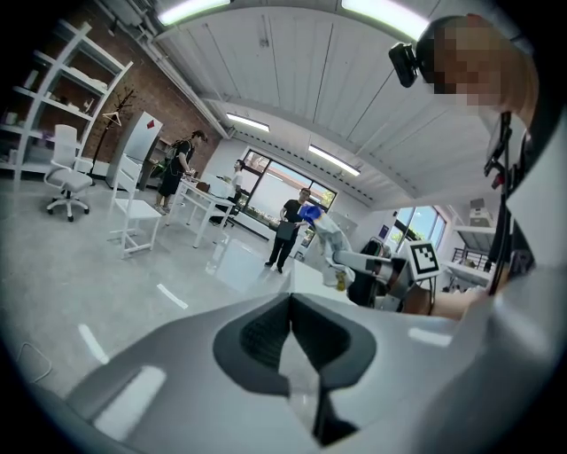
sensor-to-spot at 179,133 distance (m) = 2.49
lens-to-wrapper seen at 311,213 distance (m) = 0.26
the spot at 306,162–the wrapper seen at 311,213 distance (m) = 4.28
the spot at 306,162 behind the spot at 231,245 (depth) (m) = 1.45
